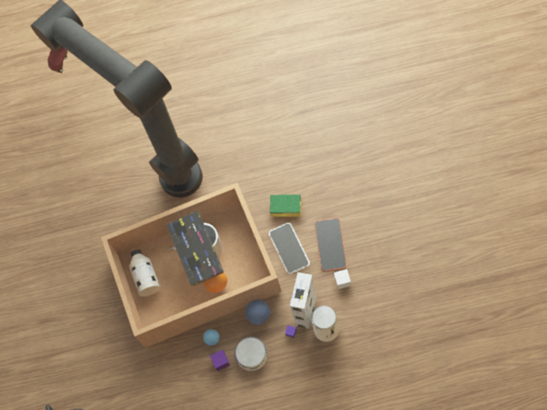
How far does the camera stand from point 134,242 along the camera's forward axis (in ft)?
8.411

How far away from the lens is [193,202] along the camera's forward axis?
2502 mm

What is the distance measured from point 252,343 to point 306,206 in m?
0.431

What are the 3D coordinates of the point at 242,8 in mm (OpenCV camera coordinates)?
(-98, -622, 2886)

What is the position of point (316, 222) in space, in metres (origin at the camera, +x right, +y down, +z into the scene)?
(0.121, 0.049, 2.562)

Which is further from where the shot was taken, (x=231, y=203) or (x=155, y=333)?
(x=231, y=203)

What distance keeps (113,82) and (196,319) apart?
663mm

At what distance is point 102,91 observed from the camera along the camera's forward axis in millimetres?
2816

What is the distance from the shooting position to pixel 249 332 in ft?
8.084

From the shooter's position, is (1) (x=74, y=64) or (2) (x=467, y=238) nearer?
(2) (x=467, y=238)

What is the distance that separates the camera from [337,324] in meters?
2.358

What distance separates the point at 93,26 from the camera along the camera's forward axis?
9.570 feet

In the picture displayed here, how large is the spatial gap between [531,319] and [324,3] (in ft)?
3.800

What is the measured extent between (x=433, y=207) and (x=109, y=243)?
2.963ft

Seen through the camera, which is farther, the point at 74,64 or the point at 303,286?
the point at 74,64

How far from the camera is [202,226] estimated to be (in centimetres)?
244.6

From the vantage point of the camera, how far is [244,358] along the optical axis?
94.55 inches
